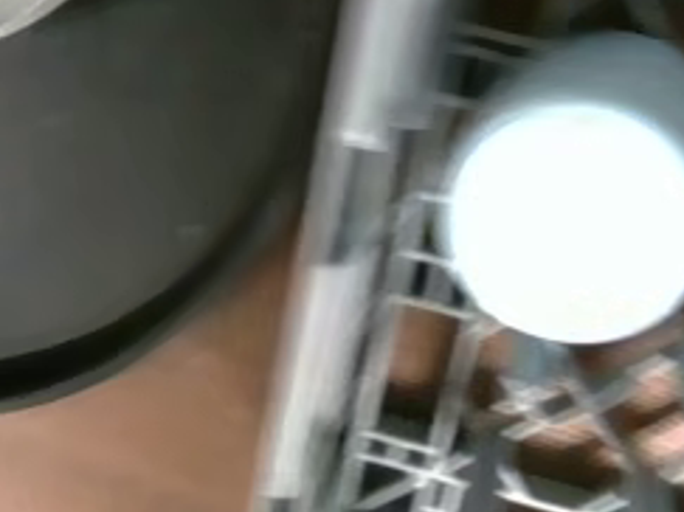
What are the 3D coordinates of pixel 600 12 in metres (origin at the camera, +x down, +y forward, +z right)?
(-0.073, 0.271, 0.078)

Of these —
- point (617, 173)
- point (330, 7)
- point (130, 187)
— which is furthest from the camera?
point (130, 187)

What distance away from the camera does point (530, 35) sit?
0.28 meters

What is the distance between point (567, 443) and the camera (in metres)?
0.32

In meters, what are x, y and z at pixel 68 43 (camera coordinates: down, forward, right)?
(-0.074, 0.324, -0.095)

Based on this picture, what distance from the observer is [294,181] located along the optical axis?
0.30m

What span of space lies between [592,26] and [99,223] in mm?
187

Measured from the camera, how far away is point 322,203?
215 millimetres

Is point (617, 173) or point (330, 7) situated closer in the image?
point (617, 173)

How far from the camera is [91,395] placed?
36.3 cm

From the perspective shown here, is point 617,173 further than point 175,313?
No

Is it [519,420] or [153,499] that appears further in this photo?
[153,499]

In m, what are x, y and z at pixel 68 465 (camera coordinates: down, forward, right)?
(0.085, 0.375, -0.110)

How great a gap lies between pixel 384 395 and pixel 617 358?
8.2cm

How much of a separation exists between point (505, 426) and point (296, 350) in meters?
0.12

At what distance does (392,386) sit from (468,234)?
0.432 ft

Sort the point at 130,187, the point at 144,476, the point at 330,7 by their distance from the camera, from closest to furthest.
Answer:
the point at 330,7
the point at 130,187
the point at 144,476

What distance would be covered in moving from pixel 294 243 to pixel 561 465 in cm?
12.4

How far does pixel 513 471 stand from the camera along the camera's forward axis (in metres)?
0.33

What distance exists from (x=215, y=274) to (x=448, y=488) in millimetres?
112

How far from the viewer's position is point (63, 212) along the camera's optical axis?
342mm

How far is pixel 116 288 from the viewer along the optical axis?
34.6cm

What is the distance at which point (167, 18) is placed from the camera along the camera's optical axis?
0.31 meters
